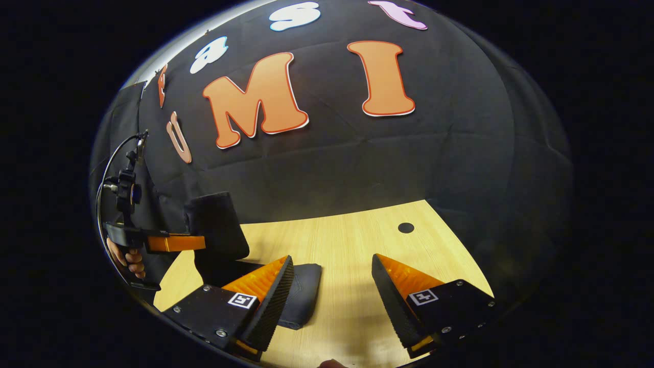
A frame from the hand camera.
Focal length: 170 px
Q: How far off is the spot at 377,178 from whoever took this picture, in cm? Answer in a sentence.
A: The spot at 377,178 is at a depth of 52.4 centimeters.
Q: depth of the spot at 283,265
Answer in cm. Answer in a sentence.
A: Measured from the camera, the spot at 283,265 is 13.2 centimeters away.
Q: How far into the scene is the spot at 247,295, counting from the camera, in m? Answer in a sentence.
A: Relative to the camera, the spot at 247,295 sits at a depth of 0.072 meters.
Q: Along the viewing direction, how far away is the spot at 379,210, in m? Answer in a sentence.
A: The z-distance from the camera to the spot at 379,210 is 0.573 meters.
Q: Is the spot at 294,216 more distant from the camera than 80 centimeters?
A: No
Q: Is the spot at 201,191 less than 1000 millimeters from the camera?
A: Yes
